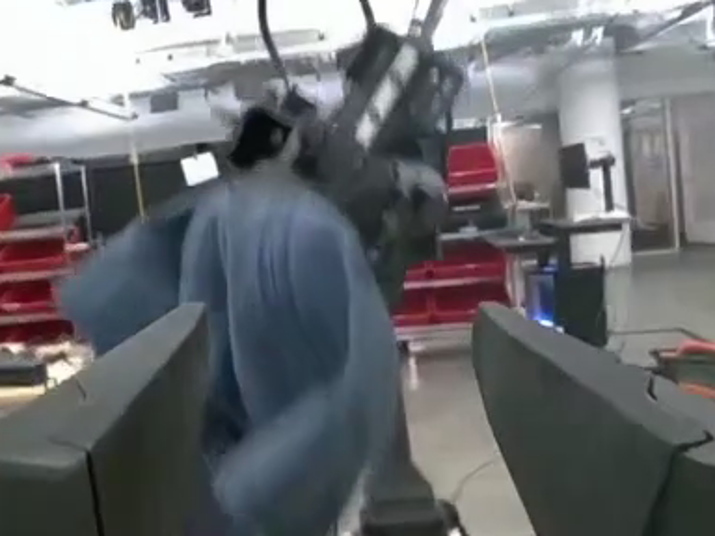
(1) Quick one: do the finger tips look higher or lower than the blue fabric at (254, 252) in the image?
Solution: lower
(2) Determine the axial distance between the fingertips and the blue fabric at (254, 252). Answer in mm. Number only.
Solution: 92
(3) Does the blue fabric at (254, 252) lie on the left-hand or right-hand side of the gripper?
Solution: left
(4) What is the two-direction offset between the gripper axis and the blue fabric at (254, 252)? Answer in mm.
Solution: 22 left, 21 down
